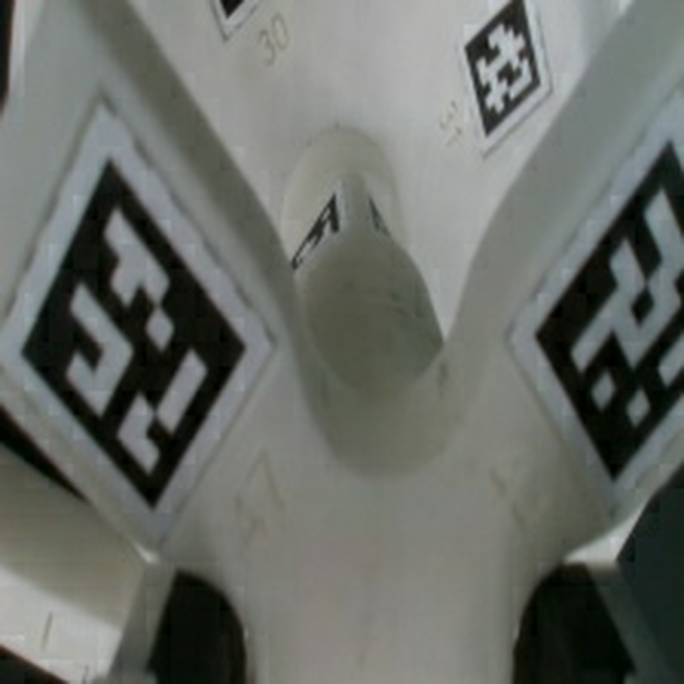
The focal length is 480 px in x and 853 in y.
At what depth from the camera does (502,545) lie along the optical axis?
69 millimetres

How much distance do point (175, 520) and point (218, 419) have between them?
1.1 centimetres

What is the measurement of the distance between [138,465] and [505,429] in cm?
4.8

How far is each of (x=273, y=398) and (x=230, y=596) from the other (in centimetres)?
1.9

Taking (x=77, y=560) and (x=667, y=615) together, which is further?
(x=667, y=615)

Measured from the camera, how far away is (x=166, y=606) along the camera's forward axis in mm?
66

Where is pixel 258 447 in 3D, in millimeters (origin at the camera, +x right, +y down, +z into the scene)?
(-11, 8, 62)

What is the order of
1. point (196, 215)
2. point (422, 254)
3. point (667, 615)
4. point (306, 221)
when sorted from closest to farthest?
point (196, 215) → point (306, 221) → point (422, 254) → point (667, 615)

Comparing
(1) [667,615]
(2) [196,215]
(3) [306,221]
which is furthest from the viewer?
(1) [667,615]

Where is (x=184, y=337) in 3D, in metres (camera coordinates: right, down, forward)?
(-0.019, 0.000, 0.057)

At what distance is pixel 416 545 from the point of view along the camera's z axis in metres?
0.07

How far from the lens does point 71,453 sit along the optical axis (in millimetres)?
60

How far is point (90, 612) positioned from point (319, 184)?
11.5 cm

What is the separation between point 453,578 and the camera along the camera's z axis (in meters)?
0.07

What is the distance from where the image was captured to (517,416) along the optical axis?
6.4cm

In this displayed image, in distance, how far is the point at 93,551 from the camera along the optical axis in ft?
0.57

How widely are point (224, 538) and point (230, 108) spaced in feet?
0.34

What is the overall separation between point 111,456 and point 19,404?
1.1 centimetres

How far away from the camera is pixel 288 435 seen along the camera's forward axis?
62 mm

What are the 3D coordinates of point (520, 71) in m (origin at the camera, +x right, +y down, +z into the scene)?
(0.057, -0.049, 0.160)

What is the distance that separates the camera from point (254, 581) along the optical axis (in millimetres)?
67

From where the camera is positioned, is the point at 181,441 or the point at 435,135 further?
the point at 435,135
